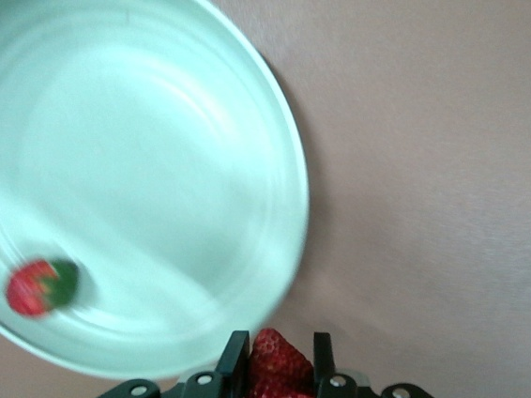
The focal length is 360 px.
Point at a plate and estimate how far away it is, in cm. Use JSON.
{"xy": [153, 169], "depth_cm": 18.3}
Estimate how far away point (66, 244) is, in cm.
19.8
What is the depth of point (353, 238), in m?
0.19
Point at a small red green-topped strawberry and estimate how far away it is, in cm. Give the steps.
Pixel: (40, 286)
Endpoints: (42, 259), (42, 314)
Size in pixels = 314 - 259 = 55 px
True size ~ 2.9 cm
Distance = focal length * true size / size in pixels = 360 * 2.9 / 55 = 19.0 cm
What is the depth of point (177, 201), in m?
0.19
